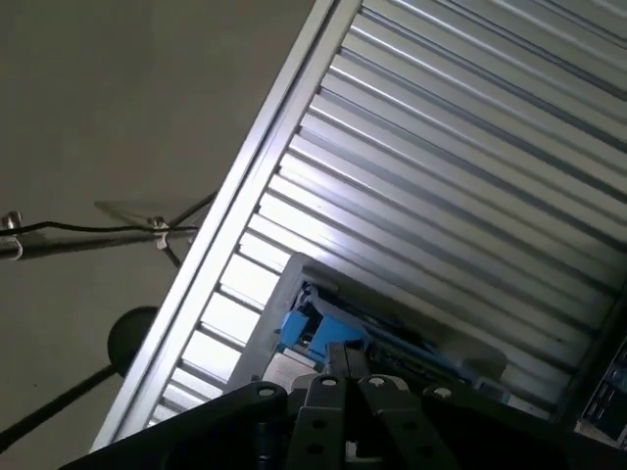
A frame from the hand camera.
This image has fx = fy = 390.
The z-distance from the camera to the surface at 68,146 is 119.1 centimetres.
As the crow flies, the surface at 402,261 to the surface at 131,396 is 27.9 centimetres.
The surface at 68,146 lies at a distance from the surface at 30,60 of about 29.7 centimetres.
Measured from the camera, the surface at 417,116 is 35.4 centimetres away.
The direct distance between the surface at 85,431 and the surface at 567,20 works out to 149.9 centimetres.
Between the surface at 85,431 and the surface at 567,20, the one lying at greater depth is the surface at 85,431.
